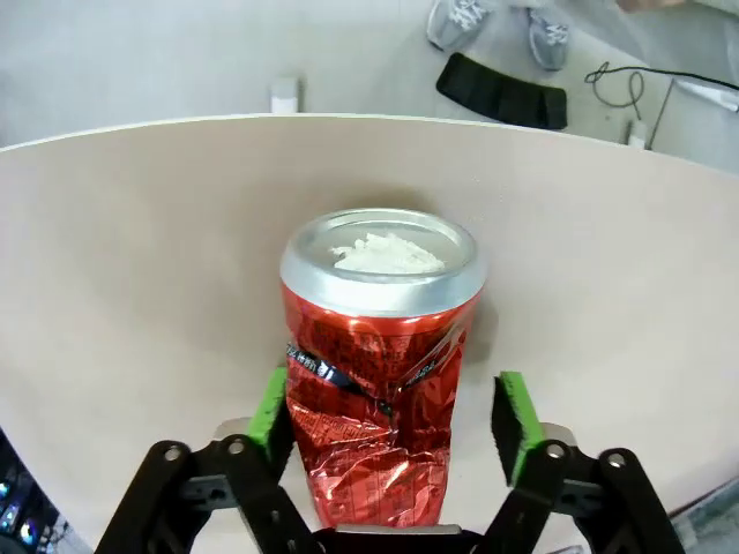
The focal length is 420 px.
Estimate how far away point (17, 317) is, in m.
0.13
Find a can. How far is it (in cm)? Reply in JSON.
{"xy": [375, 346], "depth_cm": 9.5}
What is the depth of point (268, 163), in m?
0.12
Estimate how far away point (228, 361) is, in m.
0.15
